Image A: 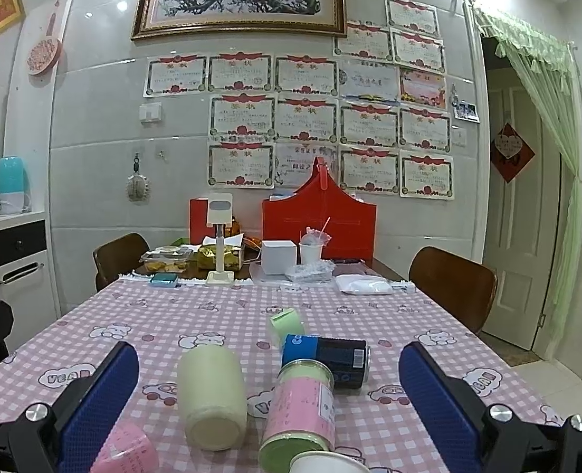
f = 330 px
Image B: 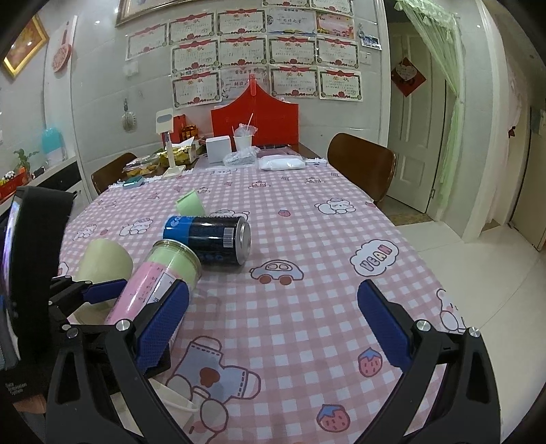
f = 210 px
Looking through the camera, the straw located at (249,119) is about 89 centimeters away.
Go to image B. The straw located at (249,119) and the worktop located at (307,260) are 81 centimeters apart.
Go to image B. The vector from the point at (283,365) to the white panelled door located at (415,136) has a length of 223 centimeters.
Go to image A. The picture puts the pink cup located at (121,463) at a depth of 19 centimeters.
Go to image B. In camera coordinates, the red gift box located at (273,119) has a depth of 91 centimeters.
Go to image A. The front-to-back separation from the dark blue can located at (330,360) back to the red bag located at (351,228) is 80 centimeters.
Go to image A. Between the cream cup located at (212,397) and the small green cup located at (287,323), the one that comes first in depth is the cream cup.
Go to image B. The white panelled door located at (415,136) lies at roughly 160 centimeters from the camera.
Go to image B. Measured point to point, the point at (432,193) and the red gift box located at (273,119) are 177 centimeters apart.
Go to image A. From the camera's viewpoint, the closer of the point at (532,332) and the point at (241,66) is the point at (241,66).
